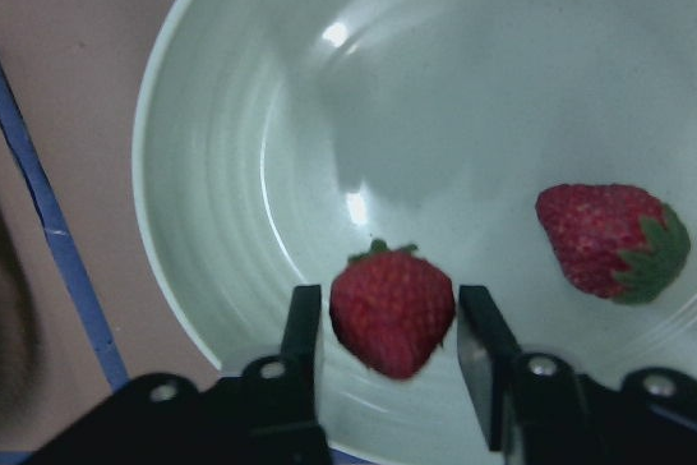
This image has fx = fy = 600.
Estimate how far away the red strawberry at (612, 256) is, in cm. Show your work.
Physical size ≈ 3.0 cm
Opposite edges: (612, 184), (612, 299)
Size in the image = 299 - 184 = 115 px
Depth = focal length × physical size / size in the image = 600 × 3.0 / 115 = 15.7 cm
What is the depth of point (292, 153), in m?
0.17
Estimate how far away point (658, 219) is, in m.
0.15
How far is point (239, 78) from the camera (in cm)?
16.1
